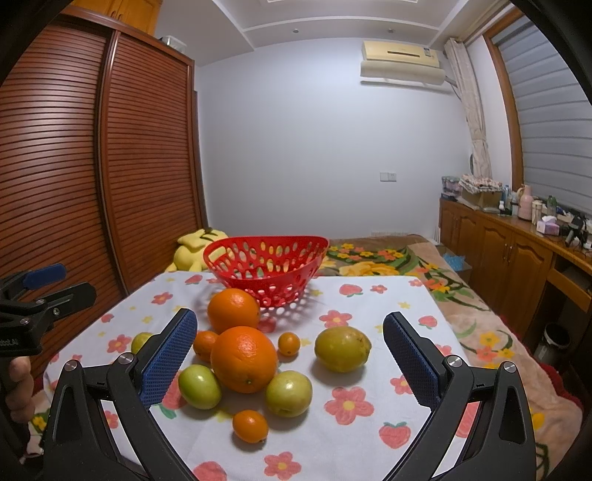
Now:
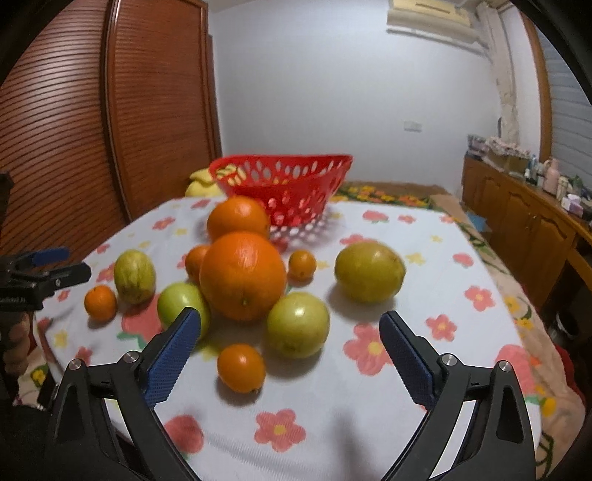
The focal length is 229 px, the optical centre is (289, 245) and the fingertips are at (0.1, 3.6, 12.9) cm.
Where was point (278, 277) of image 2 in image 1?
[272, 361]
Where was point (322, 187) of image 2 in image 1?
[303, 276]
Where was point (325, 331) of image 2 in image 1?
[308, 397]
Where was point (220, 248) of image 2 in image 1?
[226, 341]
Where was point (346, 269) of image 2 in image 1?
[323, 350]
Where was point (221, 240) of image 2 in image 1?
[226, 333]
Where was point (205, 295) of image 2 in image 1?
[217, 374]
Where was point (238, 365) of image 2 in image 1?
[249, 424]
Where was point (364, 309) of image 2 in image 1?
[339, 377]
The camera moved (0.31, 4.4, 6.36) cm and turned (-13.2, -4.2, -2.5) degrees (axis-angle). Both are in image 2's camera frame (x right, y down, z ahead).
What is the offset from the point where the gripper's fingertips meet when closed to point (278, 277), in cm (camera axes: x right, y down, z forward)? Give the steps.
In image 1: (272, 361)
Lens distortion: too large to triangulate
Depth: about 17.8 cm
Right of the camera = (x - centre x) * depth / focal length = (278 - 289) * 17.8 / 229 = -0.9 cm
Down from the camera = (y - centre y) * depth / focal length = (277 - 245) * 17.8 / 229 = 2.5 cm
From the fingertips = (right, down, depth) - fingertips = (-0.9, 2.5, 17.8) - (0.1, 3.6, 12.9) = (-1.0, -1.1, 4.9) cm
If I closed now, would that point be between the fingertips? no
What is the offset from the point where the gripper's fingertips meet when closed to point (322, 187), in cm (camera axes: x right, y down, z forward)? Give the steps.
In image 1: (303, 276)
Lens distortion: small
Corrected for the turn = (303, 276) rotated by (13.2, 4.2, 2.5) degrees = (320, 224)
Shift in y = 224 - 187 = 37 px
Pixels from centre = 224 - 245 = -21 px
Depth = (focal length * move down - pixels from centre * move ahead) / shift = (229 * 4.4 - (-21) * 6.36) / 37 = (1007.6 - (-133.56)) / 37 = 1141.16 / 37 = 30.8 cm
Right of the camera: about 4.6 cm
Down from the camera: about -8.0 cm
From the fingertips = (right, down, depth) - fingertips = (4.6, -8.0, 30.8) - (0.1, 3.6, 12.9) = (4.5, -11.6, 17.9) cm
If I closed now, would that point be between the fingertips? no
